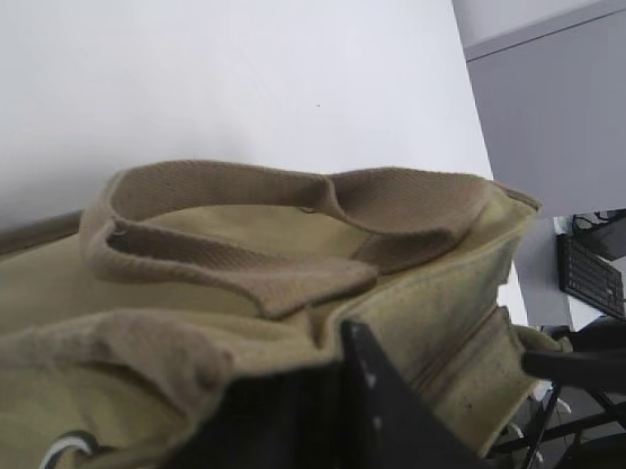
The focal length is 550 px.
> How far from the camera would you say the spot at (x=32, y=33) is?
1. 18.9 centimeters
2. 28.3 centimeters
2
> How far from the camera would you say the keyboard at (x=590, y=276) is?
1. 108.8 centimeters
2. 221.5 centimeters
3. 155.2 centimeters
3
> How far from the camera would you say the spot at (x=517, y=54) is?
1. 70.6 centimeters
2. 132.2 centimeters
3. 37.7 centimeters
2
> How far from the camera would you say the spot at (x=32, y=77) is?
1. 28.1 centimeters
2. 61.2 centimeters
1
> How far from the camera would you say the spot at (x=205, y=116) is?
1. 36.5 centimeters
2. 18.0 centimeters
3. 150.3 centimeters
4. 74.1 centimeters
1
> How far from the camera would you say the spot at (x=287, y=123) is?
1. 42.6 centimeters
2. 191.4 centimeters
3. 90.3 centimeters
1
